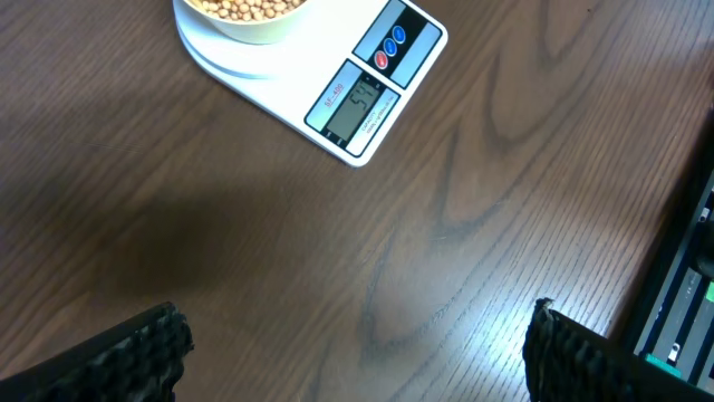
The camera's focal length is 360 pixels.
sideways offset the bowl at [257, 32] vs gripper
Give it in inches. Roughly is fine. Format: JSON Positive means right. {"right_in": -3}
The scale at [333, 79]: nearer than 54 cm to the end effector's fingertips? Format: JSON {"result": true}
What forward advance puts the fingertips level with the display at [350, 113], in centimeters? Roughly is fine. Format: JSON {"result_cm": 23}
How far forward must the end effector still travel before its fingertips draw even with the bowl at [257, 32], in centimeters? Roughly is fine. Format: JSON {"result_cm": 21}
